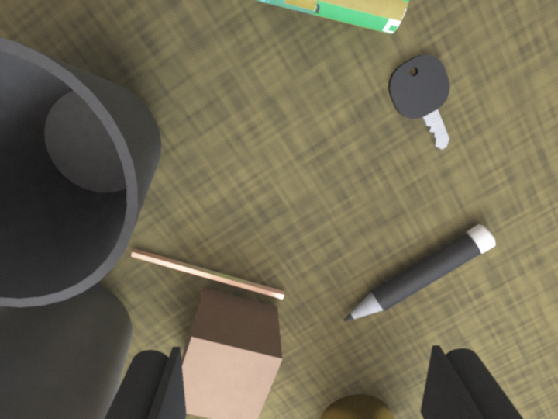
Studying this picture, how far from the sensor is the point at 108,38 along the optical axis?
0.545 feet

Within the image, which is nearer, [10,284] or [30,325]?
[10,284]

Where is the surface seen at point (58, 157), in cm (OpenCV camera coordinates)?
(-10.1, -2.4, 17.7)

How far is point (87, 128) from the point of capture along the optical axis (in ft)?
0.570

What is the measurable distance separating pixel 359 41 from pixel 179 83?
3.26 inches

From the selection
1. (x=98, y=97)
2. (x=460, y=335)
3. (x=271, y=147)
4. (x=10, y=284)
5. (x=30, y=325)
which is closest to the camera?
(x=98, y=97)

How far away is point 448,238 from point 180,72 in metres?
0.158

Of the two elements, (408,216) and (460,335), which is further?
(460,335)

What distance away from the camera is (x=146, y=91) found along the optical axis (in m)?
0.174

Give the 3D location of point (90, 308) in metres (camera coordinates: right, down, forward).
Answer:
(-0.089, 0.046, 0.181)

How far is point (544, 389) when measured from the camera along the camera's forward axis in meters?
0.244

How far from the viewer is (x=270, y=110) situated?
0.589 feet

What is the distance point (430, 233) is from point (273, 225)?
0.274 ft

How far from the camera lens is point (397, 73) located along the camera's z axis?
174 mm

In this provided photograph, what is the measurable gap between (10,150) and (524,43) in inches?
8.95

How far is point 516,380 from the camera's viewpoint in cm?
24.1

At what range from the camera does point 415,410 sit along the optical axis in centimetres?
24.4
